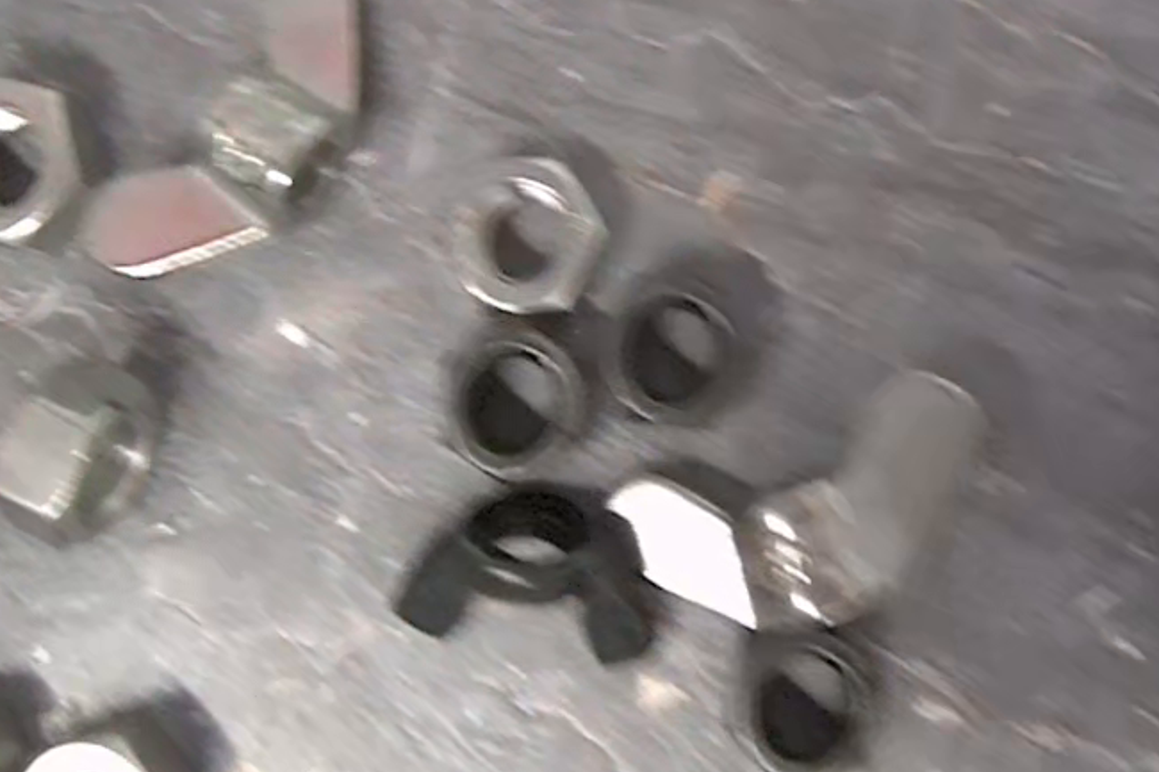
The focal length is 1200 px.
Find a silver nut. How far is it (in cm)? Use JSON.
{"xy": [534, 234], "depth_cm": 18.5}
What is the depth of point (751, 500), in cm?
18.3
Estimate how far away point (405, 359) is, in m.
0.188
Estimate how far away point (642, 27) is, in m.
0.188
